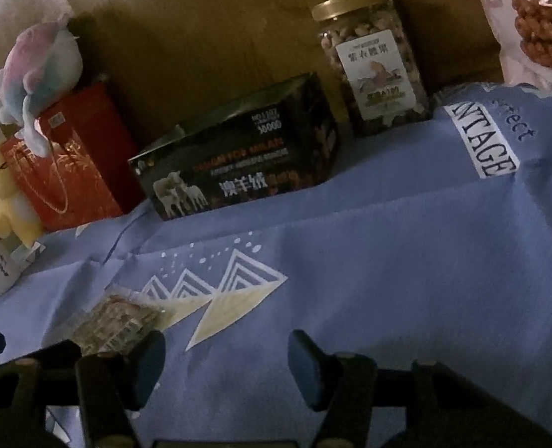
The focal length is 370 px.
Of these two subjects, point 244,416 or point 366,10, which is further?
point 366,10

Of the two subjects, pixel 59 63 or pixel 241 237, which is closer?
pixel 241 237

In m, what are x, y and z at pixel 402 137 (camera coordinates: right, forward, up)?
(0.122, 0.336, 0.082)

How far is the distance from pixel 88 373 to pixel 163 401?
126 millimetres

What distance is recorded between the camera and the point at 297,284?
8.71 inches

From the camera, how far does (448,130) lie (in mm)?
307

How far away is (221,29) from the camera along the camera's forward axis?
444 mm

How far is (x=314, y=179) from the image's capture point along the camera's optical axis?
1.064 ft

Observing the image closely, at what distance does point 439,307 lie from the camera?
165 millimetres

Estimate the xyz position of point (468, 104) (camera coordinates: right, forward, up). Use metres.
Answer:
(0.185, 0.306, 0.114)

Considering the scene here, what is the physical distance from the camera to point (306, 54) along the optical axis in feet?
1.46

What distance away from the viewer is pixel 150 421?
173mm

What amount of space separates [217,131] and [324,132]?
10.2 centimetres

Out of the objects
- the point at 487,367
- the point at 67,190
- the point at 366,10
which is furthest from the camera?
the point at 67,190

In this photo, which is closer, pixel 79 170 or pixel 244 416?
pixel 244 416

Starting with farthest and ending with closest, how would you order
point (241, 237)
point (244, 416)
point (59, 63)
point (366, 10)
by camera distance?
point (59, 63) > point (366, 10) > point (241, 237) > point (244, 416)

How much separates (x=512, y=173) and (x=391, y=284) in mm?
122

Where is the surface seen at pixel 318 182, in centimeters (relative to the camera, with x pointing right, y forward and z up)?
(3.8, 32.6, 3.6)

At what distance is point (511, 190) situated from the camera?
202mm

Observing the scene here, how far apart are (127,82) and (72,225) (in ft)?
0.81

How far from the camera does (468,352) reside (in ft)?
0.46

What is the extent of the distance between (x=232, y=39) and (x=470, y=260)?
1.339 feet

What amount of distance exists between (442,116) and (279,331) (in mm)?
273
